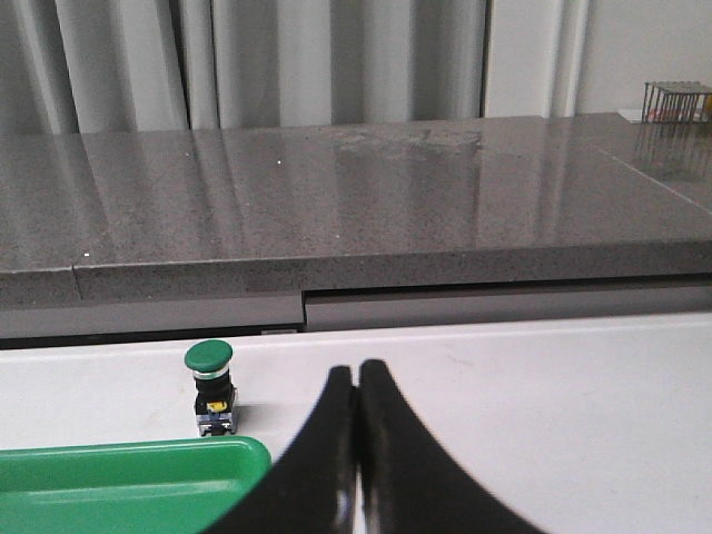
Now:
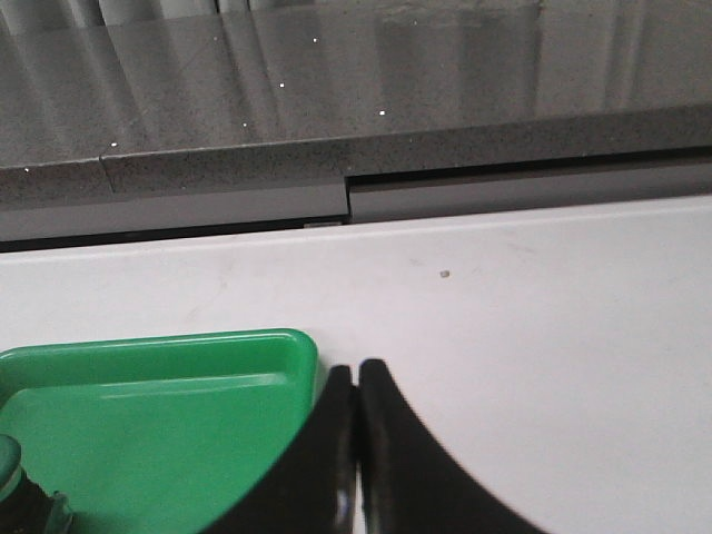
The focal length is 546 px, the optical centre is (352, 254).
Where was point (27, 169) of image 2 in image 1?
[1, 275]
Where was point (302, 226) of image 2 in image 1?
[259, 333]
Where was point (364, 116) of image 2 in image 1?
[321, 238]
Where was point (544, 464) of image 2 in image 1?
out of view
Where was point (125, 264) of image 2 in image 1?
[84, 368]
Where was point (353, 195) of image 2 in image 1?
[308, 306]
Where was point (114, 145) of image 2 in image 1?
[86, 255]
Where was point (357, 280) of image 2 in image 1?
[310, 389]
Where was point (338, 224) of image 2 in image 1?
[294, 331]
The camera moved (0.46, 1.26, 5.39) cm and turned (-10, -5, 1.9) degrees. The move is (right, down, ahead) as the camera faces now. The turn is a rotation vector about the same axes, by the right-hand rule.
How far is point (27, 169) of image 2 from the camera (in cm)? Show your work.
Same point in image 1: (1, 275)
Lens distortion: small
Corrected for the turn = (1, 275) rotated by (10, 5, -1.9) degrees = (62, 191)
Disparity in x = 62 - 27 = 35 px
Pixels from centre = 62 - 352 = -290 px
Depth = (focal length · move right - pixels from centre · move ahead) / disparity = (546 · 0.46 - (-290) · 5.39) / 35 = (251.16 - (-1563.1)) / 35 = 1814.26 / 35 = 51.8 cm
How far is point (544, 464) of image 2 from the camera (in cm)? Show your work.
Same point in image 1: out of view, so can't triangulate
Estimated depth ≈ 32.5 cm
